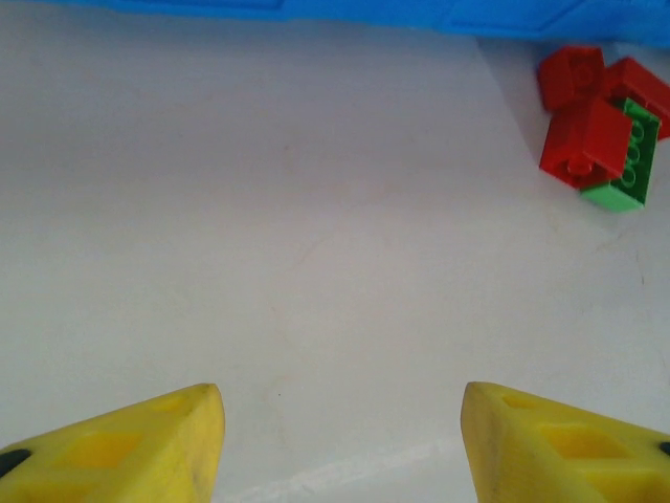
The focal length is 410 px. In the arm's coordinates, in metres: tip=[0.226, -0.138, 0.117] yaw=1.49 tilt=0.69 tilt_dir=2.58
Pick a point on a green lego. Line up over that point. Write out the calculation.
Green lego: pixel (624, 194)
Spot straight below the gripper: (264, 360)
Gap right in the picture ≈ 0.210 m
Gap up in the picture ≈ 0.088 m
Picture right, in the arm's axes = (cos(yaw), sin(yaw)) = (cos(1.49), sin(1.49)) = (0.081, 0.997)
Picture up, in the arm's axes = (-sin(yaw), cos(yaw)) = (-0.997, 0.081)
Move = gap right × picture right + gap up × picture up = 0.210 × (0.081, 0.997) + 0.088 × (-0.997, 0.081) = (-0.071, 0.216) m
Target = tip + move = (0.226, -0.138) + (-0.071, 0.216) = (0.155, 0.078) m
Distance to move = √((-0.071)² + 0.216²) = 0.227 m
Lined up before moving (within 0.02 m)? 0.227 ≥ 0.02, so no
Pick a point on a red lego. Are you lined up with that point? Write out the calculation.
Red lego: pixel (584, 152)
Spot straight below the gripper: (264, 360)
Gap right in the picture ≈ 0.171 m
Gap up in the picture ≈ 0.106 m
Picture right, in the arm's axes = (cos(yaw), sin(yaw)) = (cos(1.49), sin(1.49)) = (0.081, 0.997)
Picture up, in the arm's axes = (-sin(yaw), cos(yaw)) = (-0.997, 0.081)
Move = gap right × picture right + gap up × picture up = 0.171 × (0.081, 0.997) + 0.106 × (-0.997, 0.081) = (-0.092, 0.179) m
Target = tip + move = (0.226, -0.138) + (-0.092, 0.179) = (0.134, 0.041) m
Distance to move = √((-0.092)² + 0.179²) = 0.201 m
Lined up (within 0.02 m)? 0.201 ≥ 0.02, so no
